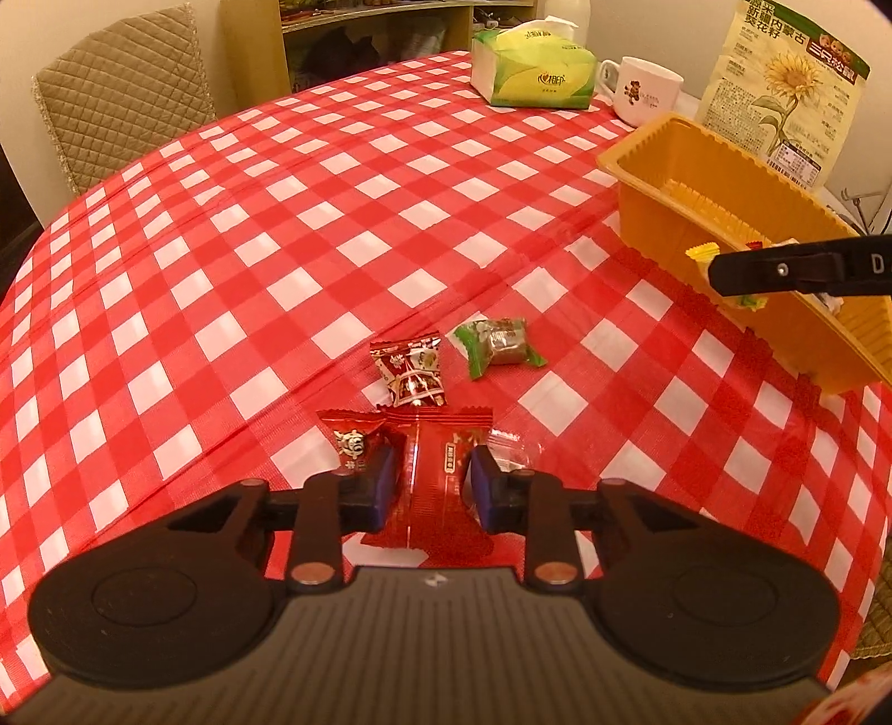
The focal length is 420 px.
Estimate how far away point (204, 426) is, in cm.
19.2
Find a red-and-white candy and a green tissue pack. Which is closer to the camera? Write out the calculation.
Red-and-white candy: at (413, 375), depth ≈ 19.2 cm
Green tissue pack: at (530, 67), depth ≈ 38.5 cm
Compare the depths: 19.2 < 38.5
Closer to the camera: red-and-white candy
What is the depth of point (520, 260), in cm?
26.3
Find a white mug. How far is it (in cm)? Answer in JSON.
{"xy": [647, 90], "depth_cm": 37.7}
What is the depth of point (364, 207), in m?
0.300
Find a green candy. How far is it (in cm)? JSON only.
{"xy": [499, 343], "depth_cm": 21.1}
